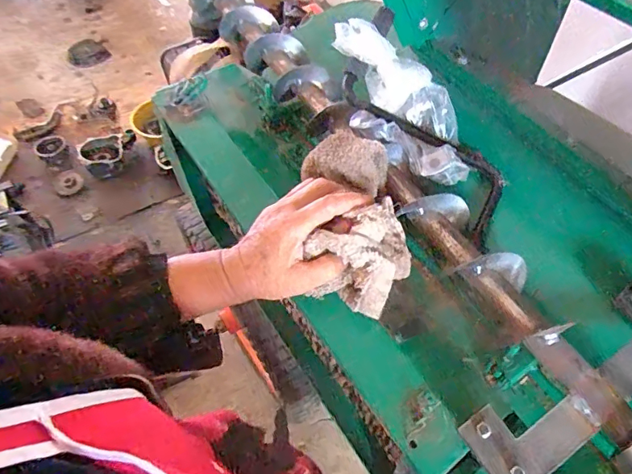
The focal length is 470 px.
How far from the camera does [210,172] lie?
68.5 centimetres

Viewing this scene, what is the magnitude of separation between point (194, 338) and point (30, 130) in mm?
2355

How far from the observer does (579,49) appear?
1.083 metres

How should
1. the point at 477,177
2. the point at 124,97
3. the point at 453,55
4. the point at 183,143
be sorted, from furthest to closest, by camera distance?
the point at 124,97 → the point at 183,143 → the point at 453,55 → the point at 477,177

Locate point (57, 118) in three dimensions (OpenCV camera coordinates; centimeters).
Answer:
(-126.5, -59.4, 245.9)

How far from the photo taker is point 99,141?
2.243m

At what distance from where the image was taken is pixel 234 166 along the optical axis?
682 millimetres

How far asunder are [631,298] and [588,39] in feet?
3.122

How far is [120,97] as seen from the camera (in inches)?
102.39

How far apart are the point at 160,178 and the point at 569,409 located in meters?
2.124

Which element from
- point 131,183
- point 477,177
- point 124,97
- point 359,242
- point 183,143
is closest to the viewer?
point 359,242

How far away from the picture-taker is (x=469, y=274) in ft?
1.367

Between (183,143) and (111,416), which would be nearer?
(111,416)

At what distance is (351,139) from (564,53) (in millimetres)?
963

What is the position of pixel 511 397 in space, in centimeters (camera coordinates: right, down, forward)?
(18.6, 15.2, 43.2)

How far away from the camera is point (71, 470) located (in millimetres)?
234

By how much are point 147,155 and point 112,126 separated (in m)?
0.303

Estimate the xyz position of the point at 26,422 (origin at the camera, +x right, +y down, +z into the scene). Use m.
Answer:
(-0.133, 0.085, 0.241)

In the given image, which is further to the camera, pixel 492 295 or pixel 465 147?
pixel 465 147

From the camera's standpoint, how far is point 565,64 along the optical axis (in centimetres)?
113.1

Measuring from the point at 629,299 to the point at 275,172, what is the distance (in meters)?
0.477

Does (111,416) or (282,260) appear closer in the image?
(111,416)

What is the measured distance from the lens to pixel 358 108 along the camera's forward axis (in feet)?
1.656
